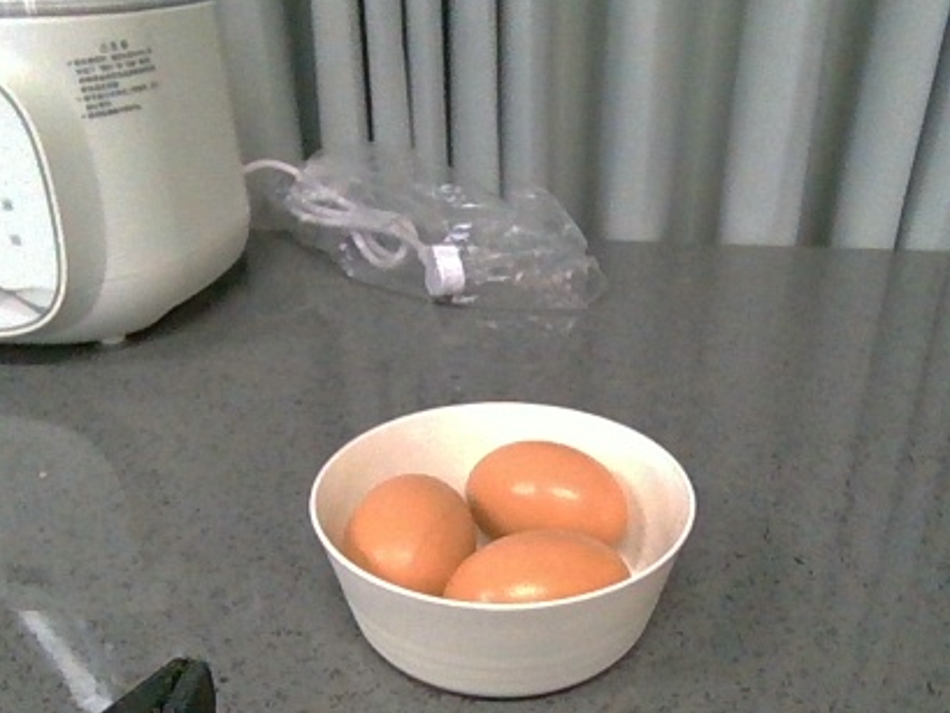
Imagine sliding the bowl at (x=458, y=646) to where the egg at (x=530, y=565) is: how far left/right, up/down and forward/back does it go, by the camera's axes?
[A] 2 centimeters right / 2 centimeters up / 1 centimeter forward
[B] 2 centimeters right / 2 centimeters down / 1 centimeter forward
A

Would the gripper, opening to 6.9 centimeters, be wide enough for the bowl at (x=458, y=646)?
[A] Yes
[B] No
B

